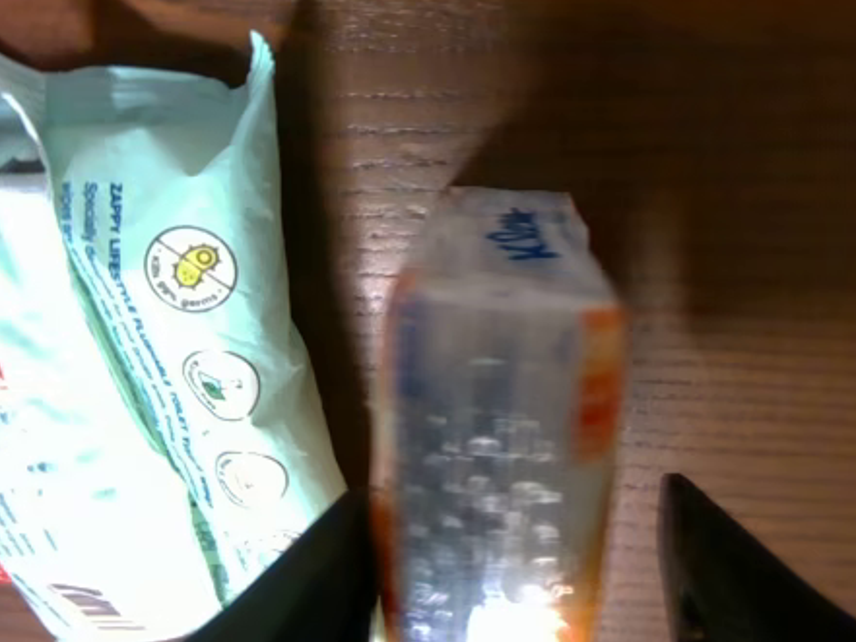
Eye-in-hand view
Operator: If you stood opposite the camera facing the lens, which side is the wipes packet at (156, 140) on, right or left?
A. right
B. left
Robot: A
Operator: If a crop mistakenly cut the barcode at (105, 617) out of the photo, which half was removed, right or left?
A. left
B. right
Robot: A
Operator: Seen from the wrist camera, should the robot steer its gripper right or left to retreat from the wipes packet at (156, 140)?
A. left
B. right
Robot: B
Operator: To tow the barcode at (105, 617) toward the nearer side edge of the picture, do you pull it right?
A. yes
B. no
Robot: B
